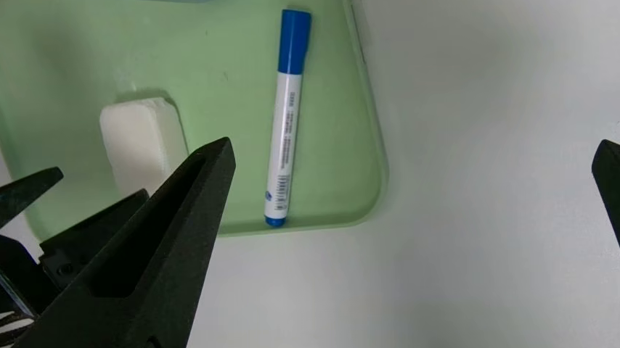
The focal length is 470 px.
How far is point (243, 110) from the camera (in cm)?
33.2
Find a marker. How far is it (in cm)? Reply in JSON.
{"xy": [298, 19], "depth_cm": 28.4}
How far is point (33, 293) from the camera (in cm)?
24.9
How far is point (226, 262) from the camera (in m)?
0.377
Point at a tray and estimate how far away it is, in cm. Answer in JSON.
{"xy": [68, 54], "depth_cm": 38.7}
